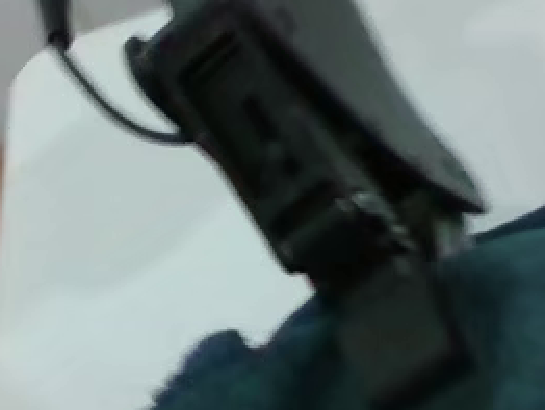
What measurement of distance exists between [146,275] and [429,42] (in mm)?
180

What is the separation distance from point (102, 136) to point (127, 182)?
0.133 ft

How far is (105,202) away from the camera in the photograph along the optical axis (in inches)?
23.75

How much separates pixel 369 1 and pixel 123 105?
5.34 inches

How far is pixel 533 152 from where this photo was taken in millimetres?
546

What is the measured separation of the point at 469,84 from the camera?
23.06 inches

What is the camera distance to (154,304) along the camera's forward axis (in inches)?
21.60

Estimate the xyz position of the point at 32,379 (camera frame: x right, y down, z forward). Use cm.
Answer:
(-10.3, 7.5, 53.6)

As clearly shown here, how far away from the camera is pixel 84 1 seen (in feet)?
5.20

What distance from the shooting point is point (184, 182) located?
23.63 inches

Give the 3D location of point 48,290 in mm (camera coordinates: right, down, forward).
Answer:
(-102, 39, 572)

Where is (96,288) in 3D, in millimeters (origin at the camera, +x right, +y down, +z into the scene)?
(-79, 37, 564)

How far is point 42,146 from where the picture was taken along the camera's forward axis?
2.115 ft

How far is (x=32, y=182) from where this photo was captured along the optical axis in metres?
0.63

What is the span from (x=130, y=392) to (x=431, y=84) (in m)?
0.20

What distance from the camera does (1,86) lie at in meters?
1.66

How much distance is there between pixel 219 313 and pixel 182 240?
5.1 cm
